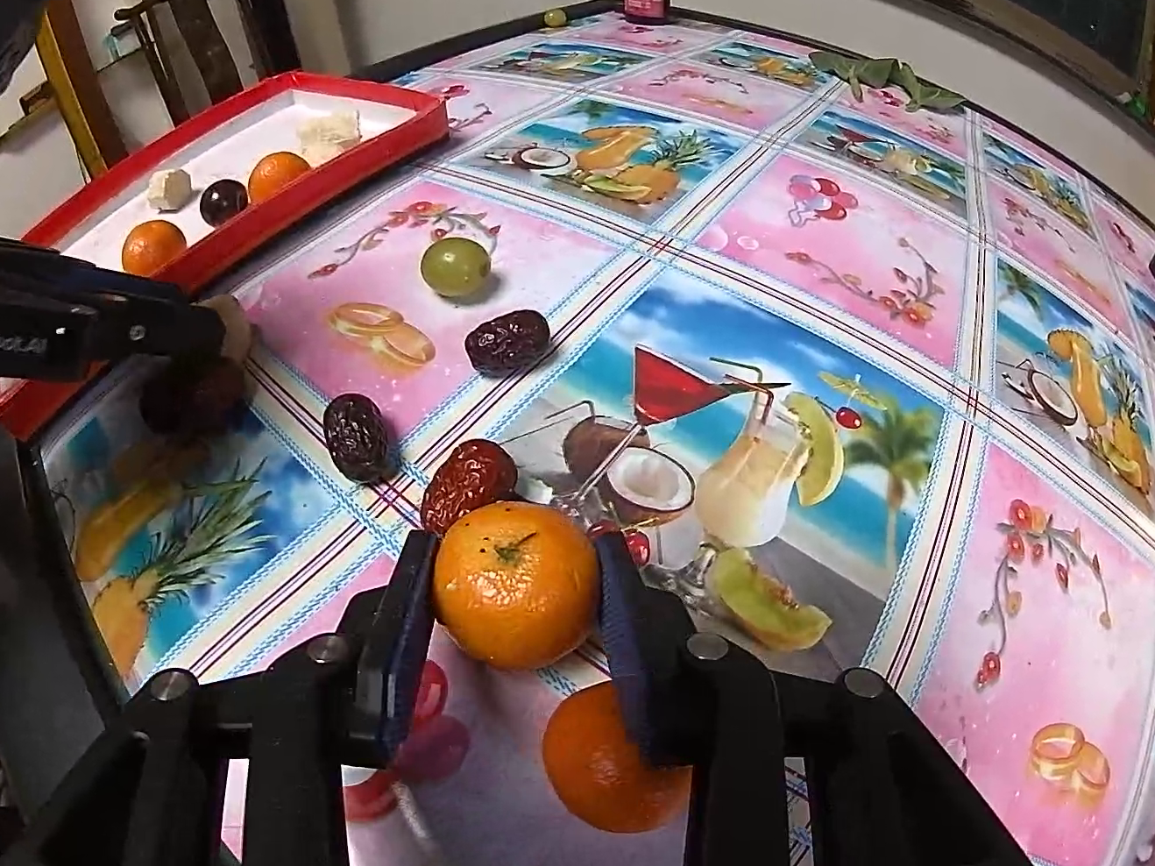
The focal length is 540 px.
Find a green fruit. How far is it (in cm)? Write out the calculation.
Pixel: (456, 265)
Edges: (445, 296), (464, 238)
Size in pixels = sqrt((464 - 445)^2 + (296 - 238)^2) = 61 px
Physical size ≈ 2.3 cm
Distance from the camera = focal length * physical size / size in pixels = 540 * 2.3 / 61 = 20.4 cm
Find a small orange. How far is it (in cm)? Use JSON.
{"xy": [602, 779], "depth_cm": 8.0}
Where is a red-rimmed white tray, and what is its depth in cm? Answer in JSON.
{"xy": [223, 142], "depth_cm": 35.3}
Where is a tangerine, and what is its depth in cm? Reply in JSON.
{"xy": [276, 170], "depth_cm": 23.4}
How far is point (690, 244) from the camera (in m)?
0.22
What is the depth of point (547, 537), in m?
0.10
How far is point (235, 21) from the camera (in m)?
1.29
